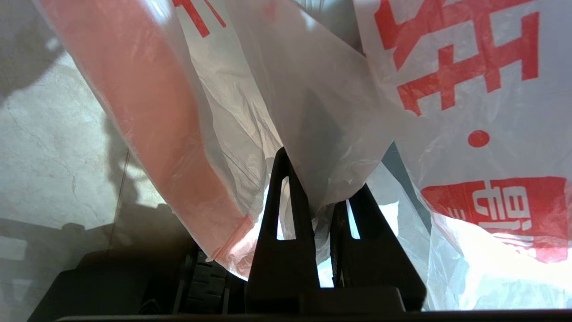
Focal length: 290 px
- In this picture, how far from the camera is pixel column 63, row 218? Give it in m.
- Approx. 0.478 m
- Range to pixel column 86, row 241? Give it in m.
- Approx. 0.513 m
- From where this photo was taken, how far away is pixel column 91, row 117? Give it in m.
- Approx. 0.380 m
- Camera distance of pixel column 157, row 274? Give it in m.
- Approx. 0.484 m
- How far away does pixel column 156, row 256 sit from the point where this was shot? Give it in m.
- Approx. 0.547 m
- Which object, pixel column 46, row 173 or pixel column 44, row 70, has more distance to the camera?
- Pixel column 46, row 173
